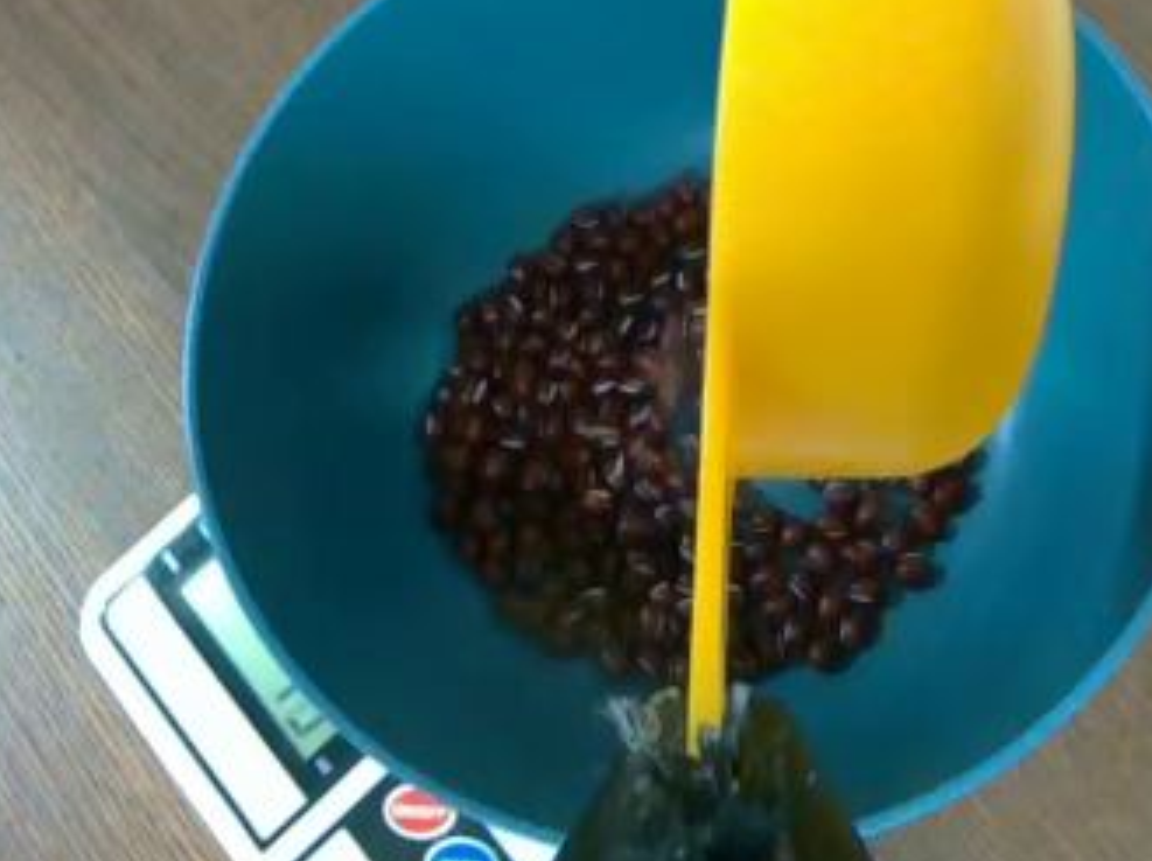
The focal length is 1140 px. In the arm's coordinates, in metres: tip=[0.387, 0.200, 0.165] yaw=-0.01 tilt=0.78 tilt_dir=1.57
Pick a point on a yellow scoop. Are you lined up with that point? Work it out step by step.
Yellow scoop: at (898, 162)
Going straight down, the gripper lands at: (736, 753)
Error right in the image ≈ 0.015 m
Error up in the image ≈ 0.048 m
Image right, in the arm's axes = (cos(yaw), sin(yaw)) = (cos(-0.01), sin(-0.01)) = (1.000, -0.010)
Image up, in the arm's axes = (-sin(yaw), cos(yaw)) = (0.010, 1.000)
Move = error right × image right + error up × image up = 0.015 × (1.000, -0.010) + 0.048 × (0.010, 1.000) = (0.015, 0.048) m
New position = tip + move = (0.387, 0.200) + (0.015, 0.048) = (0.402, 0.248) m
Distance to move = √(0.015² + 0.048²) = 0.050 m
Lined up (within 0.02 m)? 0.050 ≥ 0.02, so no
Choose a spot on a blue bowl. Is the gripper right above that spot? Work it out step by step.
Blue bowl: at (302, 264)
Going straight down, the gripper lands at: (736, 753)
Error right in the image ≈ -0.080 m
Error up in the image ≈ 0.084 m
Image right, in the arm's axes = (cos(yaw), sin(yaw)) = (cos(-0.01), sin(-0.01)) = (1.000, -0.010)
Image up, in the arm's axes = (-sin(yaw), cos(yaw)) = (0.010, 1.000)
Move = error right × image right + error up × image up = -0.080 × (1.000, -0.010) + 0.084 × (0.010, 1.000) = (-0.079, 0.085) m
New position = tip + move = (0.387, 0.200) + (-0.079, 0.085) = (0.308, 0.285) m
Distance to move = √((-0.079)² + 0.085²) = 0.116 m
Lined up (within 0.02 m)? 0.116 ≥ 0.02, so no
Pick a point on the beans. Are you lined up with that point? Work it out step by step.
Beans: at (565, 463)
Going straight down, the gripper lands at: (736, 753)
Error right in the image ≈ -0.036 m
Error up in the image ≈ 0.056 m
Image right, in the arm's axes = (cos(yaw), sin(yaw)) = (cos(-0.01), sin(-0.01)) = (1.000, -0.010)
Image up, in the arm's axes = (-sin(yaw), cos(yaw)) = (0.010, 1.000)
Move = error right × image right + error up × image up = -0.036 × (1.000, -0.010) + 0.056 × (0.010, 1.000) = (-0.035, 0.056) m
New position = tip + move = (0.387, 0.200) + (-0.035, 0.056) = (0.352, 0.256) m
Distance to move = √((-0.035)² + 0.056²) = 0.066 m
Lined up (within 0.02 m)? 0.066 ≥ 0.02, so no
